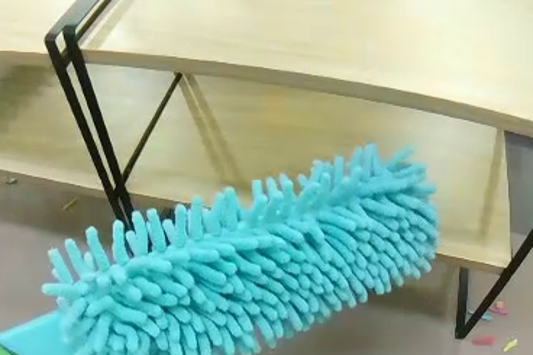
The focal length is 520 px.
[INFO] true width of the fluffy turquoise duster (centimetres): 10
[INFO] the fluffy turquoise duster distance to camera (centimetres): 31
